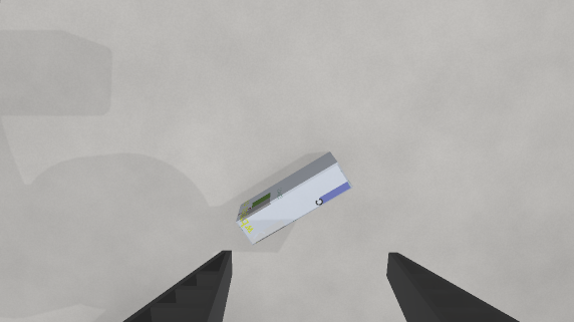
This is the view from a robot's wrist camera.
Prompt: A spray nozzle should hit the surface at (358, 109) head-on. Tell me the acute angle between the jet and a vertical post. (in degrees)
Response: 0

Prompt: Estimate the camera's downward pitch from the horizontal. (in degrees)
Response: 75

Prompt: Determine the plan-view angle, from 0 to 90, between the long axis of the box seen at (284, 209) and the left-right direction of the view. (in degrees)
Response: 32

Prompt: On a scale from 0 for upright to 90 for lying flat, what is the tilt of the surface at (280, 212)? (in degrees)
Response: 90

